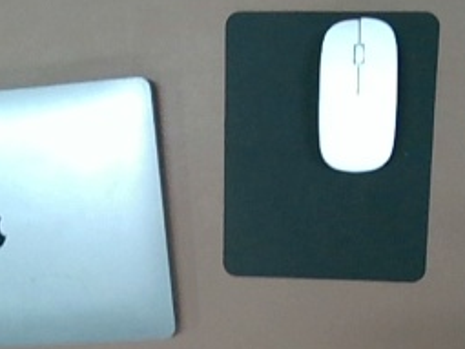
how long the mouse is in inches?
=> The actual length of the mouse is close to 4.5 inches.
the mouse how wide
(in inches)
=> A grasp on the mouse requires a jaw opening of about 2.3 inches.
